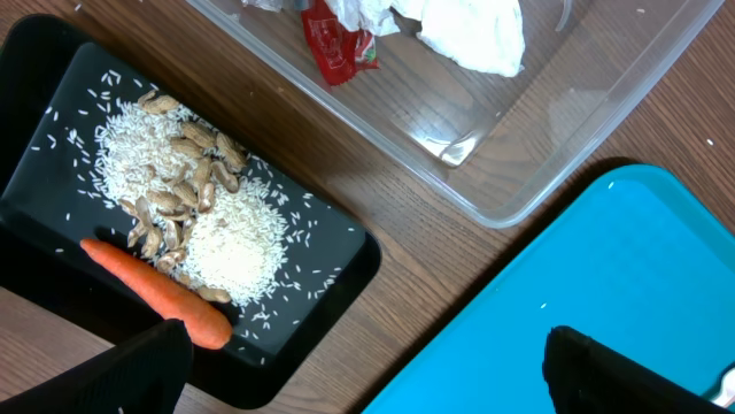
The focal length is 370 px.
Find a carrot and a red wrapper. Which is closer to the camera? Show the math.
Carrot: pixel (155, 292), depth ≈ 29.1 cm
Red wrapper: pixel (331, 41), depth ≈ 23.1 cm
Depths: 23.1 < 29.1
Closer to the camera: red wrapper
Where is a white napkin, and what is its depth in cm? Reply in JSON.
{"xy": [471, 28], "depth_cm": 25.0}
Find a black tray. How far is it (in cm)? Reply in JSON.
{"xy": [333, 276], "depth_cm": 31.4}
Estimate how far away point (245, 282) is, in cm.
30.9
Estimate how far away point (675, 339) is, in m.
0.347
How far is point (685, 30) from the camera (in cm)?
17.9
